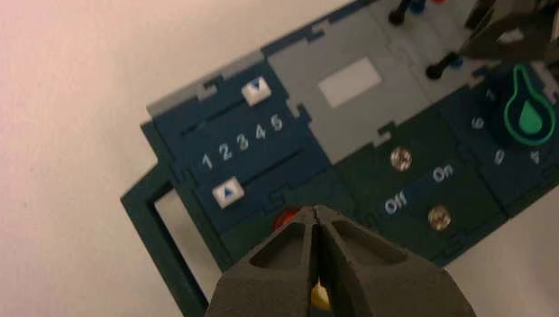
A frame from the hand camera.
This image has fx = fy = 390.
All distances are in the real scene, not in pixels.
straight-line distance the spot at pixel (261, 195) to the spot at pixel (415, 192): 11.9 cm
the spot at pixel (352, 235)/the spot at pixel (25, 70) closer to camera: the spot at pixel (352, 235)
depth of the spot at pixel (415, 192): 30.1 cm
